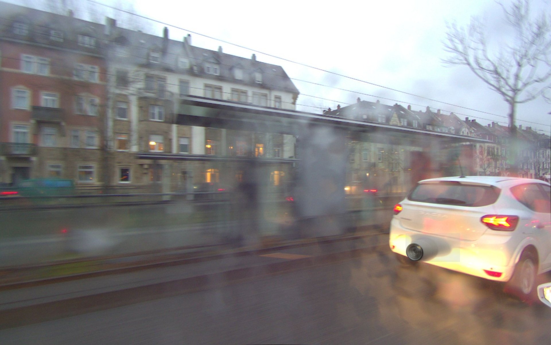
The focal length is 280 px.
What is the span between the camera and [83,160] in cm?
3056

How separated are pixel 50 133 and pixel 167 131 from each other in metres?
11.3

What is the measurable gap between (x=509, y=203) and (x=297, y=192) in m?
3.29

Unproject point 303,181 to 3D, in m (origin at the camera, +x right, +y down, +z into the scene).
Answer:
(0.52, 0.13, 5.67)

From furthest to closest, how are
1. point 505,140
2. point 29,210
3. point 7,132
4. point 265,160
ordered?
point 7,132, point 505,140, point 29,210, point 265,160

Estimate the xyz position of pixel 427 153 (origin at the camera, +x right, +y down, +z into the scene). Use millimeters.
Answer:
(4369, -595, 8243)

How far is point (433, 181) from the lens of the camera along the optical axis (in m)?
3.75

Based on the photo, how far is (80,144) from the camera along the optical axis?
3051cm

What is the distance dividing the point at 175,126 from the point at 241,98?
109 feet

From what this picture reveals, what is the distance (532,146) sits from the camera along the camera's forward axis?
39.5 meters

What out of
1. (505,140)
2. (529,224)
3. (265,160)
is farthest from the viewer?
(505,140)

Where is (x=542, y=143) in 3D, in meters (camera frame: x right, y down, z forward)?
(36.26, -4.11, 38.72)

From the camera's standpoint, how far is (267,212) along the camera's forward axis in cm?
534

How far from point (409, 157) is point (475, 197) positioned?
202 inches

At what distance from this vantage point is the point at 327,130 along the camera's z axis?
5964 millimetres

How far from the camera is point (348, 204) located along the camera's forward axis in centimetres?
613

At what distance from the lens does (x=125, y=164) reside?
32578 mm

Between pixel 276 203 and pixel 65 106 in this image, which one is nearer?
pixel 276 203

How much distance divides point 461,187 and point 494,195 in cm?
37

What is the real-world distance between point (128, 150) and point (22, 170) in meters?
9.93

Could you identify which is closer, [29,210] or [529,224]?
[529,224]

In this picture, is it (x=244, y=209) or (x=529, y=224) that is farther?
(x=244, y=209)

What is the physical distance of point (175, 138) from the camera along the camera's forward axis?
35399 millimetres
